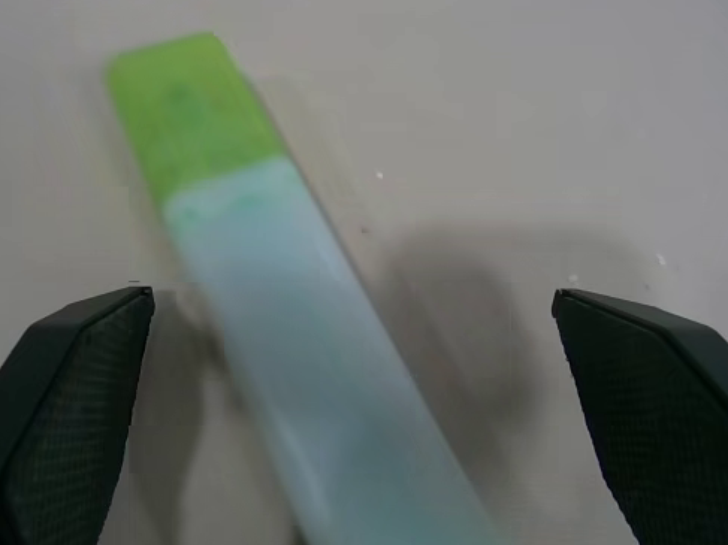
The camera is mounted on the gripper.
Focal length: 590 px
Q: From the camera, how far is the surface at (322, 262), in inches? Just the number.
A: 3.8
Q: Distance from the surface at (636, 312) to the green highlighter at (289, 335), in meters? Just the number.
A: 0.050
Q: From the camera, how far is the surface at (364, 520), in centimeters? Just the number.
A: 8.1
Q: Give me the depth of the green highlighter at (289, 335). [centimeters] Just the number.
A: 9.1
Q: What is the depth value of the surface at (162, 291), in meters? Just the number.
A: 0.104
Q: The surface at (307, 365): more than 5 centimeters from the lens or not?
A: yes
